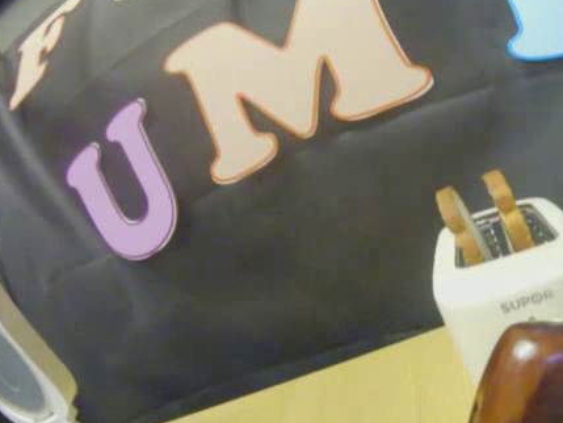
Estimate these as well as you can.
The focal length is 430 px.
Query: Guess how far the spot at (x=251, y=331) is from the lens. (Unit: cm)
Result: roughly 73.8cm
Query: The spot at (x=235, y=134) closer than 100cm to the lens?
Result: yes
Query: Depth-wise, the spot at (x=416, y=356) or the spot at (x=250, y=74): which comes first?
Result: the spot at (x=416, y=356)
Query: How far is it from the spot at (x=213, y=267) over to the spot at (x=416, y=356) in cm?
Result: roughly 40.4cm
Query: What's the straight distance from the spot at (x=202, y=72) over to the spot at (x=235, y=134) in cm?
Result: roughly 14.9cm
